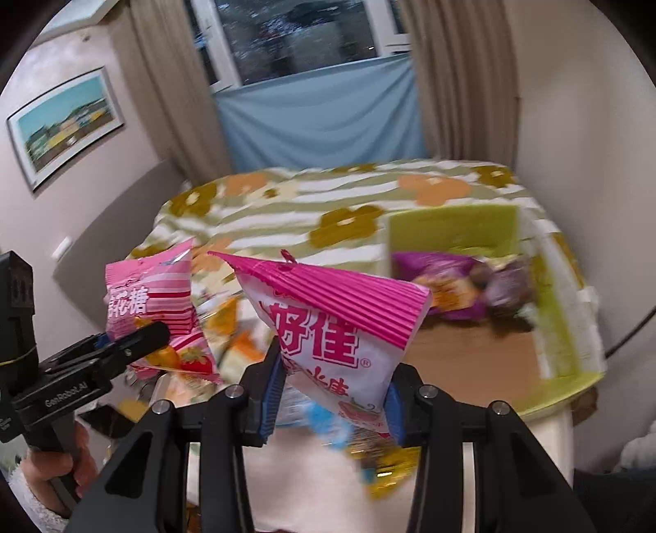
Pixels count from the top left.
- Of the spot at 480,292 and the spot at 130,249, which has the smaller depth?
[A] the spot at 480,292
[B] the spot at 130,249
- [A] the spot at 480,292
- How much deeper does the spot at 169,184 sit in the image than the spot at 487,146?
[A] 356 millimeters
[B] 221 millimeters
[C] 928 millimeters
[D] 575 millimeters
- [B] 221 millimeters
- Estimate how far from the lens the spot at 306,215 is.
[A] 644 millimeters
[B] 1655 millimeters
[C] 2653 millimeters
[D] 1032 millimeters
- [D] 1032 millimeters
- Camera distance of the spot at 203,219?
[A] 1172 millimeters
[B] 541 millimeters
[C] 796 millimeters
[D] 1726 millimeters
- [A] 1172 millimeters
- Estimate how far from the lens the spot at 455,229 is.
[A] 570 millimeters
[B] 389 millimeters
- [B] 389 millimeters
